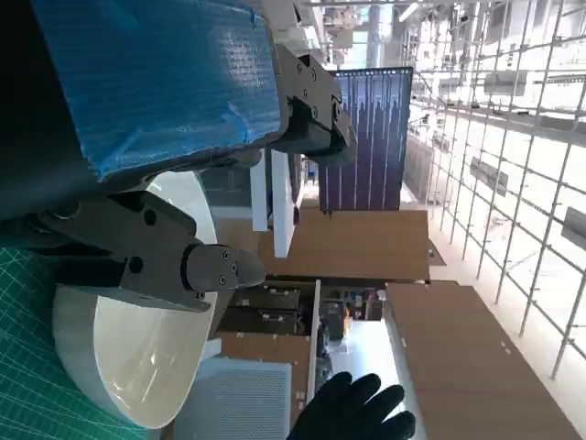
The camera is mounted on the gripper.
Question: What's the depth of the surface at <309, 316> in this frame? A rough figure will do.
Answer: Depth: 3.5 metres.

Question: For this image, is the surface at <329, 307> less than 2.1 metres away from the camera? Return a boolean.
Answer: False

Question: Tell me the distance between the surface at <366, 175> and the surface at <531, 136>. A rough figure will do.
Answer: That's roughly 3.0 metres.

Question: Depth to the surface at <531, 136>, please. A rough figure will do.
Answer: The depth is 3.6 metres.

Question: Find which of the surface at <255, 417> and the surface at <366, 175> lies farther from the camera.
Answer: The surface at <366, 175> is deeper.

